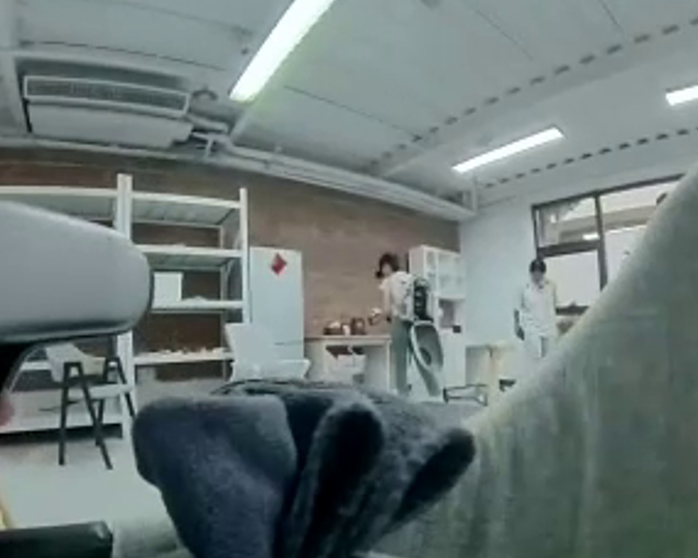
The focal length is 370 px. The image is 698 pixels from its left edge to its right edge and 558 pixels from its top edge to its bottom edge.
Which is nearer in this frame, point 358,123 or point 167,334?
point 167,334

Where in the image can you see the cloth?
(277, 488)

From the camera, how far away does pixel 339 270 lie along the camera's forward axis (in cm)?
451.5

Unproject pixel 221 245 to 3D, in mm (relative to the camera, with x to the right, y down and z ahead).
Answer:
(-1262, -365, 3596)

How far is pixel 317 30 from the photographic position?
259.9 cm

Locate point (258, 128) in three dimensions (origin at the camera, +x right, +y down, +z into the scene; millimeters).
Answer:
(-909, -1630, 3838)

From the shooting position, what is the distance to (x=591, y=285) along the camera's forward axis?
465.4 centimetres

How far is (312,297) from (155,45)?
2.881 m

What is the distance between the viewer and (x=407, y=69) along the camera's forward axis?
311.1 cm

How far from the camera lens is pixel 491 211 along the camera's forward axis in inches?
222.26

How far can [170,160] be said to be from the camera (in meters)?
3.463

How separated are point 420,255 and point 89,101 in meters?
4.160

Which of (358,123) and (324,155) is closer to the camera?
(358,123)

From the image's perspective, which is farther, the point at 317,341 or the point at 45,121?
the point at 317,341

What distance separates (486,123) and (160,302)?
3447 millimetres

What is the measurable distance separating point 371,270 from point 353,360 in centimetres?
158.2

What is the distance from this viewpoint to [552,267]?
5.043m

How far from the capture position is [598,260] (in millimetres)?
4583
